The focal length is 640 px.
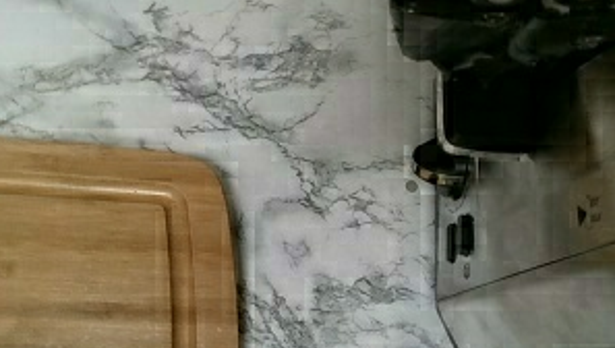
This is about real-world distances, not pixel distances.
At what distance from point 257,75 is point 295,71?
19 millimetres

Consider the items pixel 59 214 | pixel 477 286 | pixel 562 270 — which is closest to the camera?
pixel 562 270

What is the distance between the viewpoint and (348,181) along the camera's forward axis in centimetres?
30.5

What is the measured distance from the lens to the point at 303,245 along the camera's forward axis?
11.55 inches

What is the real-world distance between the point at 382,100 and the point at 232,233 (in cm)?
9.9

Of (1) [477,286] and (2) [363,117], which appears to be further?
(2) [363,117]

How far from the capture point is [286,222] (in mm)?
296

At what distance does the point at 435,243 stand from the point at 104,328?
0.473 feet

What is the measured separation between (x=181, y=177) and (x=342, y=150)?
0.078 m

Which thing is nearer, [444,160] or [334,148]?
[444,160]

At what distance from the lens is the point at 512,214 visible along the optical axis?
0.197 metres

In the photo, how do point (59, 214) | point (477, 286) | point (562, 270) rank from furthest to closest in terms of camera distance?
point (59, 214) > point (477, 286) > point (562, 270)

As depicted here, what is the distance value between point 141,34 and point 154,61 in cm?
1.5

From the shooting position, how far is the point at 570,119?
0.544ft

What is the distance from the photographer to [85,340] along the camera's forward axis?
255 millimetres

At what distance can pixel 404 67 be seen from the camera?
0.326 metres

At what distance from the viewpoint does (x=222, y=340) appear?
26.0 cm

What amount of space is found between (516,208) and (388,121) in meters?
0.129

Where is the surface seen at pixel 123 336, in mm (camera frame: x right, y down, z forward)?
(-72, 64, 257)

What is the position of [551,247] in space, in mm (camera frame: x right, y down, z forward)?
(67, 20, 172)

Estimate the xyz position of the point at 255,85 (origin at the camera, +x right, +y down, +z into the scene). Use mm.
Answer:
(-25, -43, 315)

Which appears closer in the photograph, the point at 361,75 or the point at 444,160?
the point at 444,160

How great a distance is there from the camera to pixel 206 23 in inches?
12.68
